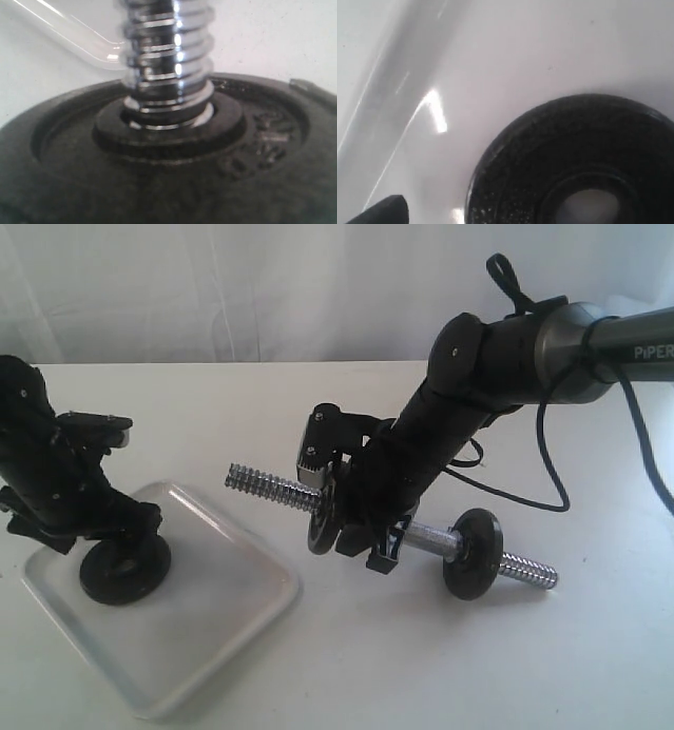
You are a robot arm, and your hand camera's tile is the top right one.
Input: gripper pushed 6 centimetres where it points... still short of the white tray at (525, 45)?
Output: No.
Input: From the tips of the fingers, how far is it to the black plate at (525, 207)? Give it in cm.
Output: 1
